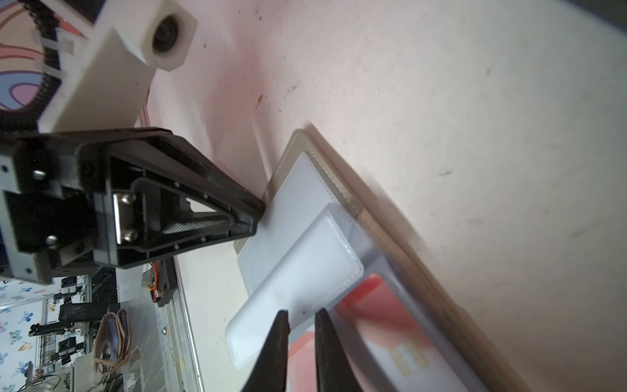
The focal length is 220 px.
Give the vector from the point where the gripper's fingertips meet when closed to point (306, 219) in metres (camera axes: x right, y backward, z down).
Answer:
(0.004, -0.018, -0.039)

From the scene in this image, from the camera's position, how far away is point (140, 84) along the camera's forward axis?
0.13 metres

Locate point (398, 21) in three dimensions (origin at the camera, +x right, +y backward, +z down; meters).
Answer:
(0.038, -0.085, -0.064)

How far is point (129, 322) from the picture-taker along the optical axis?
523 mm

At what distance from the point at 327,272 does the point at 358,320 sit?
21 mm

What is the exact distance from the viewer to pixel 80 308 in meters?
1.72

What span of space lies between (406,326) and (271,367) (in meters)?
0.05

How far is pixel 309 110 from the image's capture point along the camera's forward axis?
11.9cm

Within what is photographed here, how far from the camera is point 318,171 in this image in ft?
0.35

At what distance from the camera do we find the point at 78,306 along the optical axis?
1.72 meters

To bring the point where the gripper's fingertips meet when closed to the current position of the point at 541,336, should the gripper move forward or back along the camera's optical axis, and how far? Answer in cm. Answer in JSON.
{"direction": "back", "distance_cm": 3.3}

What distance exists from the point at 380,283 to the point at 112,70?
15.8 cm

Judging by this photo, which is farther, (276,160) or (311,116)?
(276,160)

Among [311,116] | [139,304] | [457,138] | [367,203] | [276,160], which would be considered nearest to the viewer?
[457,138]

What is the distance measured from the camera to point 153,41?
0.11m

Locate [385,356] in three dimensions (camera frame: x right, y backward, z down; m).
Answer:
(0.031, -0.081, 0.056)

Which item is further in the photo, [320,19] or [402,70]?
[320,19]

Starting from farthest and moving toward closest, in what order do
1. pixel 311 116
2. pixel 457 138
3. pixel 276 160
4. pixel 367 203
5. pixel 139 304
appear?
1. pixel 139 304
2. pixel 276 160
3. pixel 311 116
4. pixel 367 203
5. pixel 457 138

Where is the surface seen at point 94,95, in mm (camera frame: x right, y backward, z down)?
(-105, -112, -48)

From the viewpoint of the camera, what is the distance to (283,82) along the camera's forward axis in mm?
135

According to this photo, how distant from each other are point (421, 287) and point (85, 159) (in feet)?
0.49

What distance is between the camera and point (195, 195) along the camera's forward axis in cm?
12.2

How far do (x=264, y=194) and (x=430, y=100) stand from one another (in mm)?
104

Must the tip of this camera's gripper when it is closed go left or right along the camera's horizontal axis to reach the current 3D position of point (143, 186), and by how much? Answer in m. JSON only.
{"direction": "left", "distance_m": 0.085}

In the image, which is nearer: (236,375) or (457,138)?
(457,138)

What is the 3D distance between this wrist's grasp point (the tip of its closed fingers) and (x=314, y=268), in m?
0.02

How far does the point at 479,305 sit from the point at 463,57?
7.5 cm
